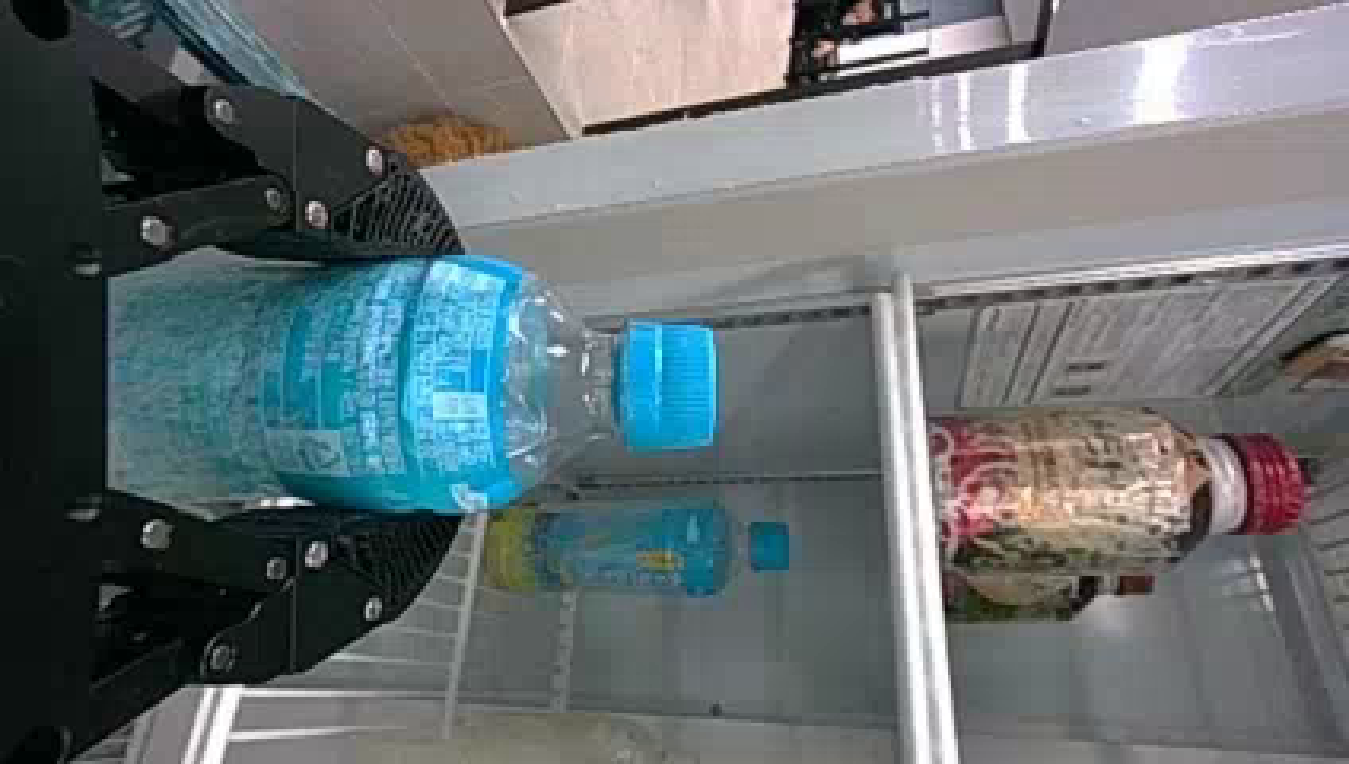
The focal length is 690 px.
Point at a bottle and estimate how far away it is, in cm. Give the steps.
Position in the image: (396, 386)
Edge pixels: (413, 259), (413, 507)
Size in the image = 507 - 259 = 248 px
Real size: about 5.5 cm
Depth = focal length * real size / size in the image = 690 * 5.5 / 248 = 15.3 cm
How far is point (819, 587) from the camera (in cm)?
57.6
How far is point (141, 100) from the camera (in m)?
0.103
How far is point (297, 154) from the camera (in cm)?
12.7
